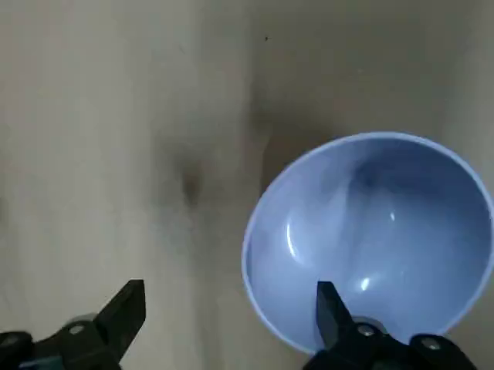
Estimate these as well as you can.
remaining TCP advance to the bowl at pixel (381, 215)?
4.8 cm
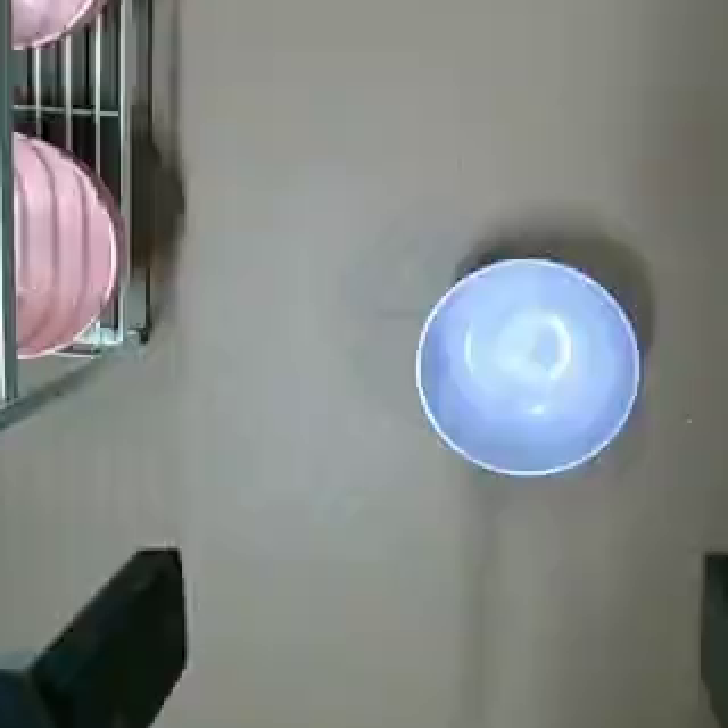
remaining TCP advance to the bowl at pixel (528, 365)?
42.3 cm
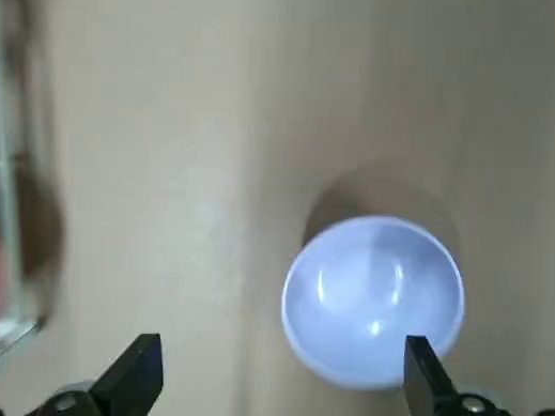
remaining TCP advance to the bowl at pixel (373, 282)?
19.5 cm
